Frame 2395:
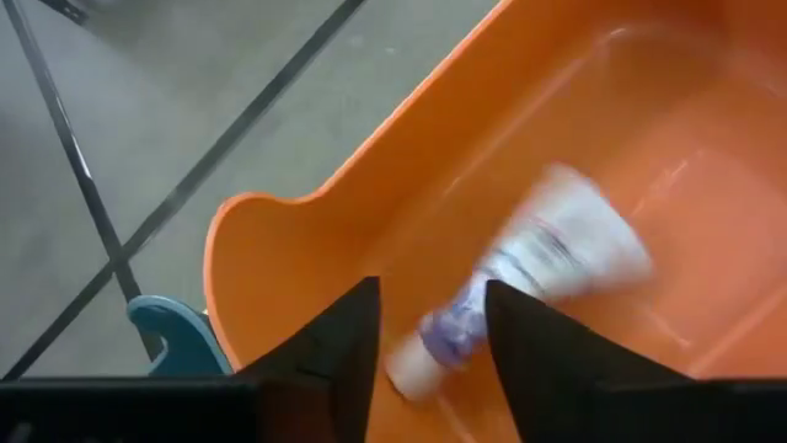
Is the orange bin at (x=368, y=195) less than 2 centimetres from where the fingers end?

no

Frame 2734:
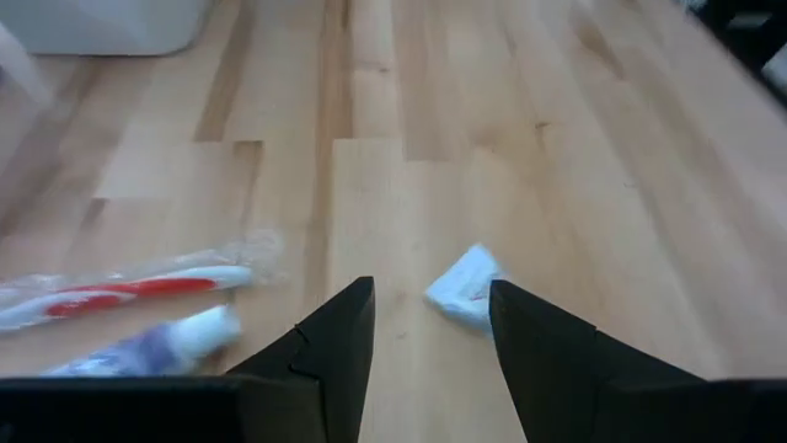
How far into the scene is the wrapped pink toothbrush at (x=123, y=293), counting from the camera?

18.0 centimetres

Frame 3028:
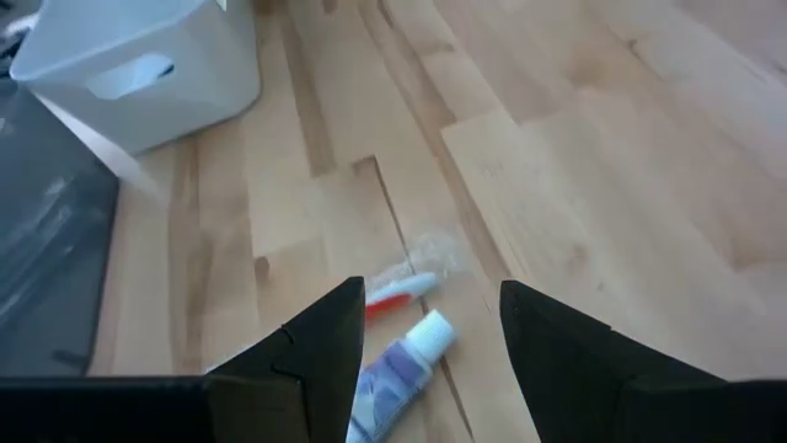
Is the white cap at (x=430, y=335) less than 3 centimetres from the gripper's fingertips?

no

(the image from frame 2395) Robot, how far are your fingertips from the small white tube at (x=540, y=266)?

4.6 centimetres

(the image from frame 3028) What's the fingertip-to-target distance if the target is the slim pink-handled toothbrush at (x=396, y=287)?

8.7 centimetres

